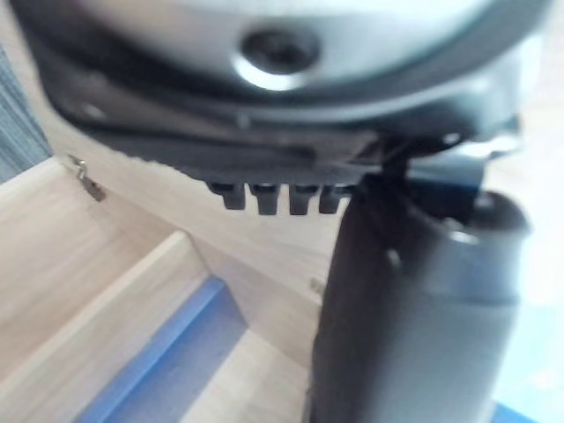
which one closer to camera, the spot at pixel x=318, y=270 or the spot at pixel x=466, y=409?
Answer: the spot at pixel x=466, y=409
which one closer to camera, the spot at pixel x=321, y=233 or the spot at pixel x=496, y=110?
Answer: the spot at pixel x=496, y=110
which one closer to camera, the spot at pixel x=98, y=132 or the spot at pixel x=241, y=211?
Answer: the spot at pixel x=98, y=132
How far does the spot at pixel x=474, y=352 lie from the point of view of this shot?
Answer: 49mm
how far the spot at pixel x=496, y=110 from the spot at pixel x=466, y=409
Answer: 58mm
What is the Euclidean distance between the spot at pixel x=474, y=352 and the spot at pixel x=321, y=233?
Answer: 163mm
From the spot at pixel x=318, y=270, how far is the spot at pixel x=98, y=132?
Answer: 204mm
